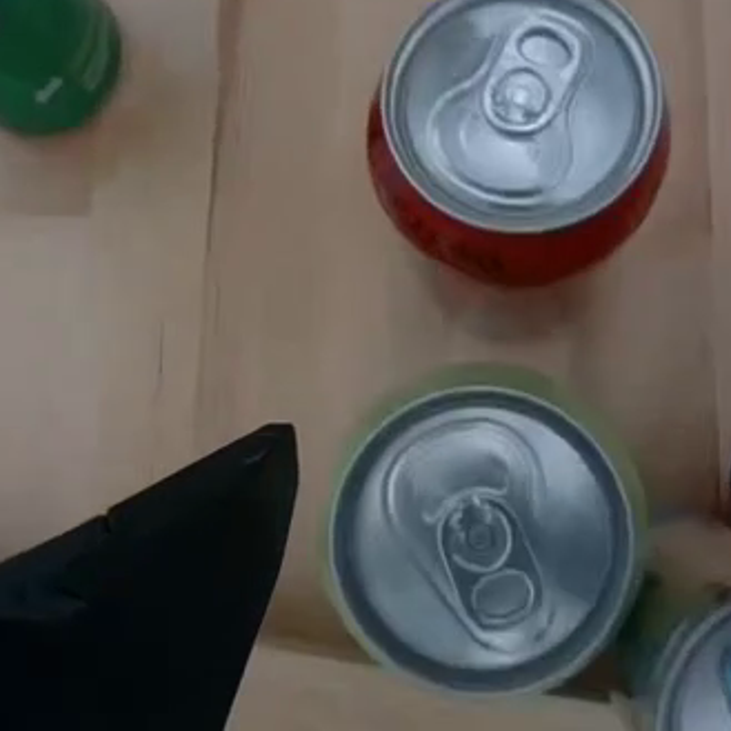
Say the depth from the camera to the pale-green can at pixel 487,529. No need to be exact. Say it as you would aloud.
thirteen centimetres
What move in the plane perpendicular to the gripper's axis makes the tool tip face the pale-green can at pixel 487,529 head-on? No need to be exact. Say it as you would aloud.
left zero centimetres / down two centimetres
